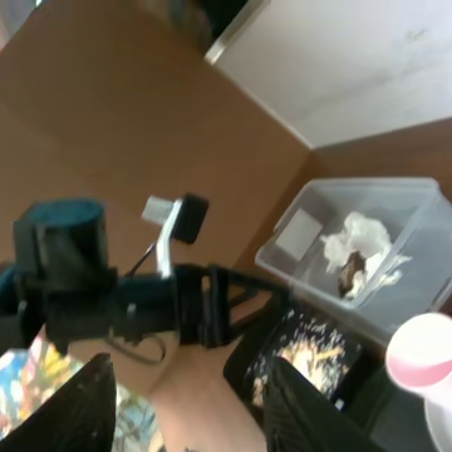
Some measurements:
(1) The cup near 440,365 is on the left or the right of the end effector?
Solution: right
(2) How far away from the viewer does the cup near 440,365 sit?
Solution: 36 centimetres
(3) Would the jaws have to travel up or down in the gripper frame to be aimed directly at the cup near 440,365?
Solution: down
